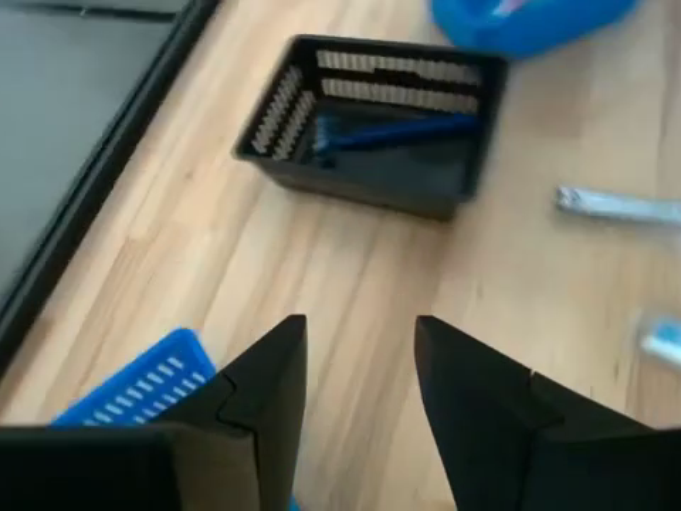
Depth reading at the surface at (447, 449), in cm?
Answer: 8.7 centimeters
the depth at the surface at (187, 58), in cm?
Answer: 42.4 centimeters
What's the camera's distance to the surface at (118, 312), in cm?
Answer: 31.7 centimeters
Find the depth of the surface at (400, 253). Use cm.
Answer: 30.1 centimeters
